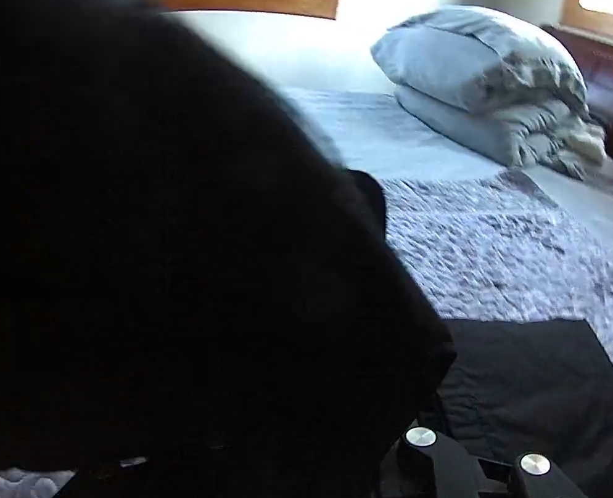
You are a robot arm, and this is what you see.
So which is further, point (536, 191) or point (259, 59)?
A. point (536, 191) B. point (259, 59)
B
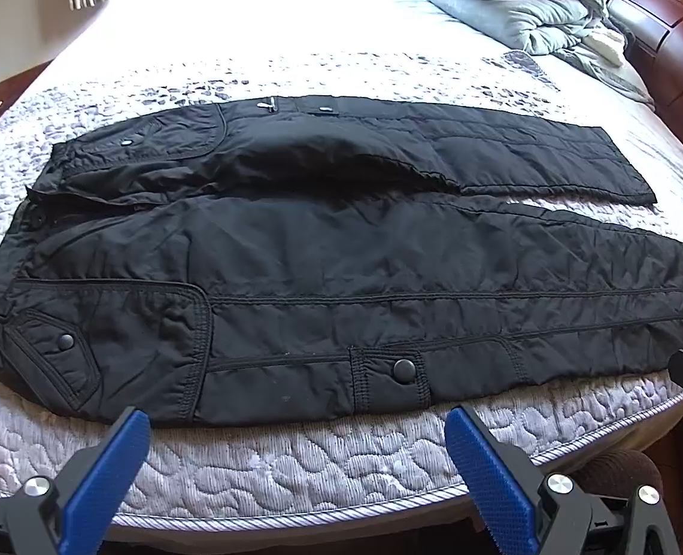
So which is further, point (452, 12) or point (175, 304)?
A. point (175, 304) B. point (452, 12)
B
